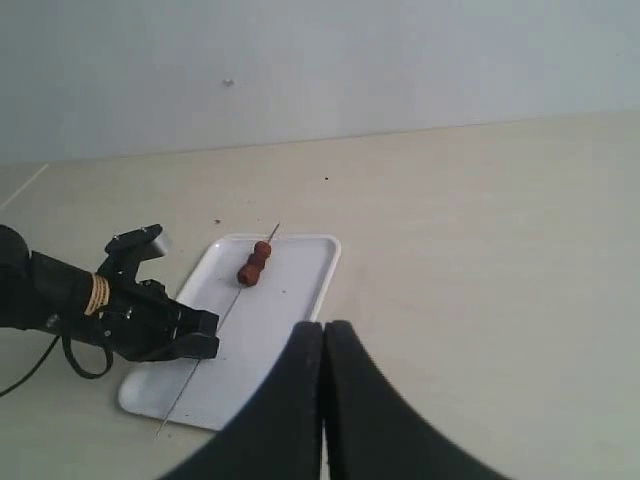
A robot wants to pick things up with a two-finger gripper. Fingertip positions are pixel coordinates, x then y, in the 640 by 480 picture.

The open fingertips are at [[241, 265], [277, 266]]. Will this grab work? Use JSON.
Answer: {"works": true}

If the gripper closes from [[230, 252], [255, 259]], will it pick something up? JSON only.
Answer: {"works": false, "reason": "finger_hits_object"}

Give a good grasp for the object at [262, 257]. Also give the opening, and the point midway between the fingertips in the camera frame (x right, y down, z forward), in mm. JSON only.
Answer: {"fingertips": [[234, 281], [263, 286]], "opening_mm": 44, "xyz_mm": [-85, 78, 601]}

